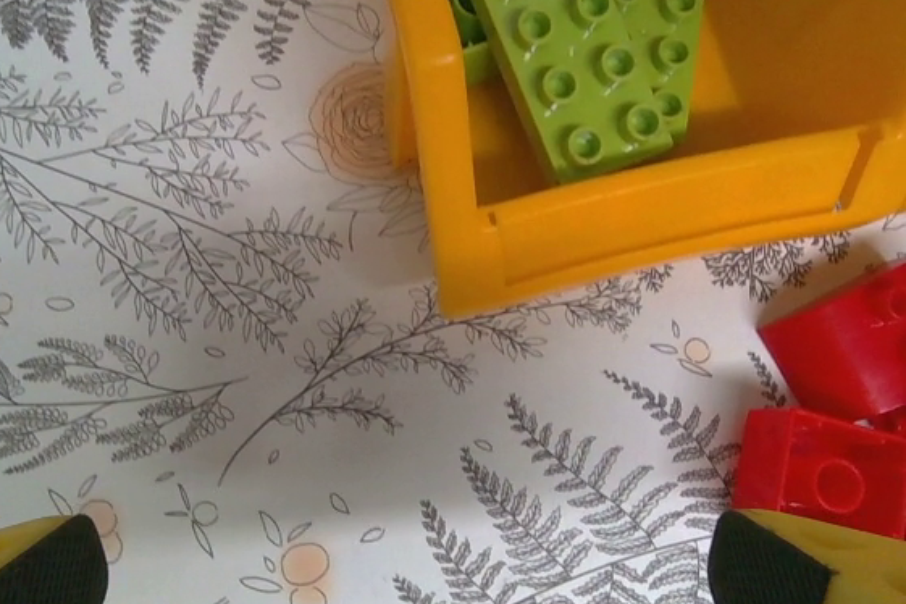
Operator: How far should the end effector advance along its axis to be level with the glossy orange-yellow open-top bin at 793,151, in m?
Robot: 0.078 metres
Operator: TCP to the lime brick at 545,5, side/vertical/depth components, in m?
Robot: 0.036 metres to the right, then 0.073 metres up, then 0.107 metres forward
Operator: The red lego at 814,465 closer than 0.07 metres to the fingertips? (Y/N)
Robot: N
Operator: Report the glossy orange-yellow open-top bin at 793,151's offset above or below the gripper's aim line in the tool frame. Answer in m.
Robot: 0.042 metres up
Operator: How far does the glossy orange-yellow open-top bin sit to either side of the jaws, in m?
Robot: 0.091 metres to the right
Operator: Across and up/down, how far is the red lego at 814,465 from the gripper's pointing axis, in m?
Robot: 0.102 metres to the right, then 0.029 metres down
